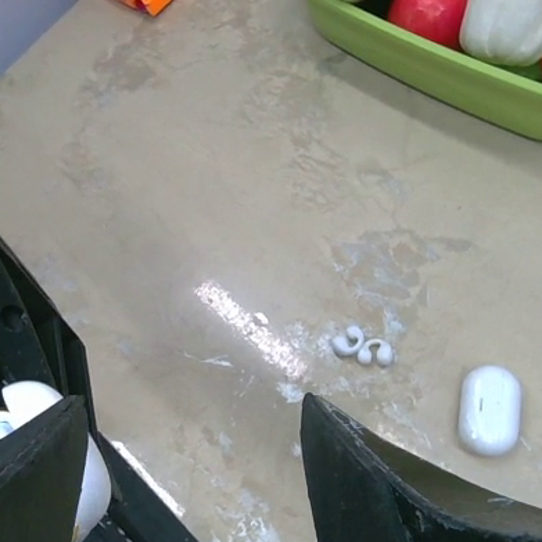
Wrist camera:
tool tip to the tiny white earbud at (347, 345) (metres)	0.32
